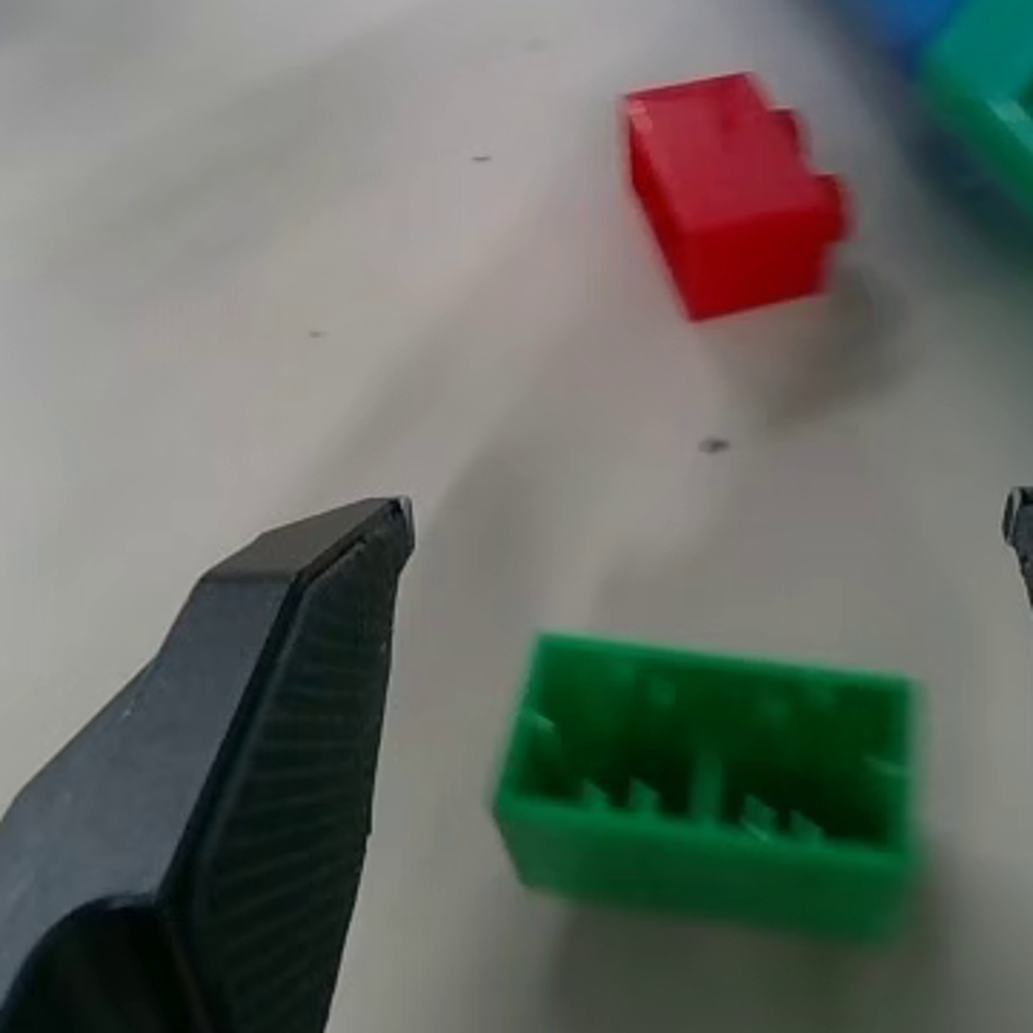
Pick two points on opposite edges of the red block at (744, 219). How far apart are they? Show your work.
True size ≈ 3.3 cm
Endpoints: (712, 78), (764, 304)
Size in the image = √((764 - 712)² + (304 - 78)²) = 232 px
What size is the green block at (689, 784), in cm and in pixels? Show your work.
True size ≈ 3.3 cm
Endpoints: (505, 760), (911, 813)
Size in the image = √((911 - 505)² + (813 - 760)²) = 409 px
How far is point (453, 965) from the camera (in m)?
0.10
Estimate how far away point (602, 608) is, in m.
0.13
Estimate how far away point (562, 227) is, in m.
0.17
